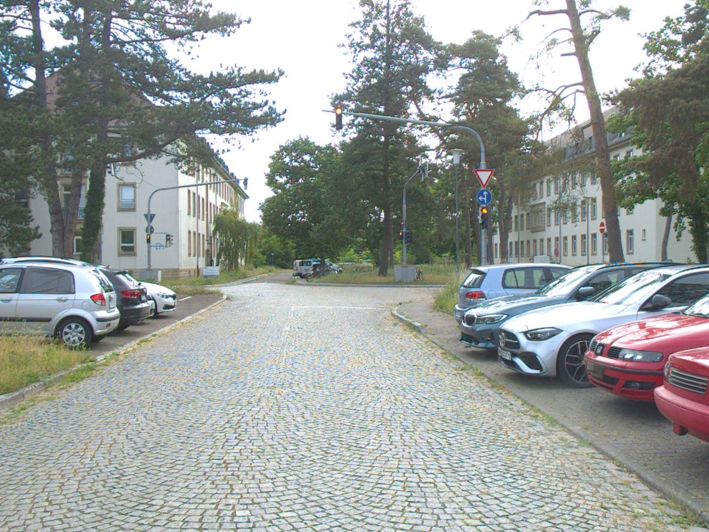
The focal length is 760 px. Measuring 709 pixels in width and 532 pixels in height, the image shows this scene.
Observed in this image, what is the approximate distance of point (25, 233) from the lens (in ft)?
187

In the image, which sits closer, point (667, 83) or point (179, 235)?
point (667, 83)

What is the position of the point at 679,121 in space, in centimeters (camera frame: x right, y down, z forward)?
(675, -287, 1577)

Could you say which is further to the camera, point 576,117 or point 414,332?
point 576,117

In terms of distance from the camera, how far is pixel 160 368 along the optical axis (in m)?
11.4

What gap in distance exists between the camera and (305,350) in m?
13.5

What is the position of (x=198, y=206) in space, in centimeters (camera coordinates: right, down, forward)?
(-1511, -551, 7394)

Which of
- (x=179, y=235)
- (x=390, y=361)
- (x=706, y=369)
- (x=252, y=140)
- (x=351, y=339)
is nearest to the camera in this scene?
(x=706, y=369)

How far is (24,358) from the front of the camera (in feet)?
35.2

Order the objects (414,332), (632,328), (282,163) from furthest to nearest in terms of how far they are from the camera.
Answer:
(282,163)
(414,332)
(632,328)

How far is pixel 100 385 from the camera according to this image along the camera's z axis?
10.3 metres

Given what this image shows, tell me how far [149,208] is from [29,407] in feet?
151

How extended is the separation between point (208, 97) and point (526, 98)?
14.6 metres

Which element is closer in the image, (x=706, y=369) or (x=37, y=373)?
(x=706, y=369)

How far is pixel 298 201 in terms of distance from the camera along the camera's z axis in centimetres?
6939

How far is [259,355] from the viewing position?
12757 millimetres

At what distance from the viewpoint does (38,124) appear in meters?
28.3

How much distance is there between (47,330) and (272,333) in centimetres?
495

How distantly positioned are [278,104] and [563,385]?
25.6 meters

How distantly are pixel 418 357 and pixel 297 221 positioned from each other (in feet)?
194

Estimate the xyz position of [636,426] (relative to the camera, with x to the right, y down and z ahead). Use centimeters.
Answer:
(274, 148, 740)

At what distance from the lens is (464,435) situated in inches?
268

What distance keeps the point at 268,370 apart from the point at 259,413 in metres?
3.24
